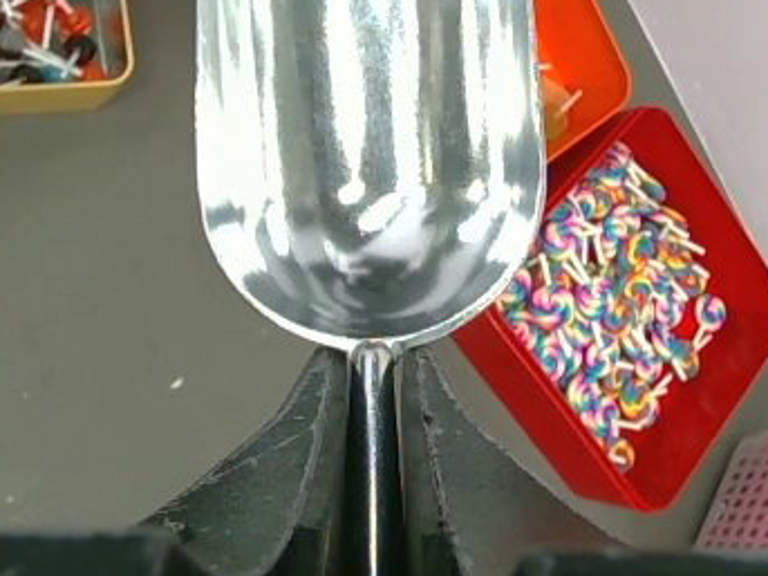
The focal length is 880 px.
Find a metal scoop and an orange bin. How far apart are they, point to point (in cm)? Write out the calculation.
Metal scoop: pixel (370, 117), depth ≈ 14.3 cm
Orange bin: pixel (585, 61), depth ≈ 54.6 cm
Gap across the image ≈ 15.2 cm
Depth gap = 54.6 − 14.3 = 40.3 cm
Straight-line distance = √(gap across the image² + depth gap²) = √(15.2² + 40.3²) = 43.1 cm
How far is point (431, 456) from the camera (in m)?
0.096
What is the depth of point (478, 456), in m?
0.096
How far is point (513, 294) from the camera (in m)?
0.516
